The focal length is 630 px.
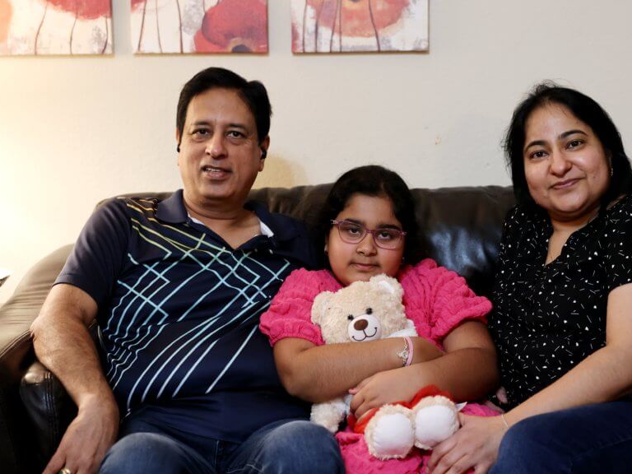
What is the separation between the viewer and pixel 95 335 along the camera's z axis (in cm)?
159

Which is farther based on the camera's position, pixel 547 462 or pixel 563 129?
pixel 563 129

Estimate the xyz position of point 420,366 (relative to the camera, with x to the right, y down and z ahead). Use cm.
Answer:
(22, 27, 131)

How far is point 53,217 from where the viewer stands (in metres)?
2.23

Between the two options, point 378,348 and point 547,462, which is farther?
point 378,348

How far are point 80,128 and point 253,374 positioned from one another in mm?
1201

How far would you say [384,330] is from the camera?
139 cm

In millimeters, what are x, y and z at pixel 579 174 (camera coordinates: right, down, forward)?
(582, -137, 1353)

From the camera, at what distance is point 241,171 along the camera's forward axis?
1.62 meters

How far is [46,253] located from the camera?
2244 millimetres

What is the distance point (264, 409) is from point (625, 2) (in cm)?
172

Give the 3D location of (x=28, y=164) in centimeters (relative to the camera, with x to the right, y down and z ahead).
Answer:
(-98, -25, 221)

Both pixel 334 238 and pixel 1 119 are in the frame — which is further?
pixel 1 119

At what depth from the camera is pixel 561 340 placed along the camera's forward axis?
52.0 inches

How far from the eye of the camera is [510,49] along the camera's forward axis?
6.71 ft

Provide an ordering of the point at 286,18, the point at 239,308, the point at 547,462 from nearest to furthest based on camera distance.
1. the point at 547,462
2. the point at 239,308
3. the point at 286,18

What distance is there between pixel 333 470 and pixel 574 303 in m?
0.62

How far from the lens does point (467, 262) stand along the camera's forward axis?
5.83 feet

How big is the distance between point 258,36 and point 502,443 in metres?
1.50

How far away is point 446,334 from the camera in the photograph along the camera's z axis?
1441 millimetres

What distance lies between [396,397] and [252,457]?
31 cm

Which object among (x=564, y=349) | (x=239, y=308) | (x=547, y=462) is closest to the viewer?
(x=547, y=462)

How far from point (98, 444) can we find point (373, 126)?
1.30m
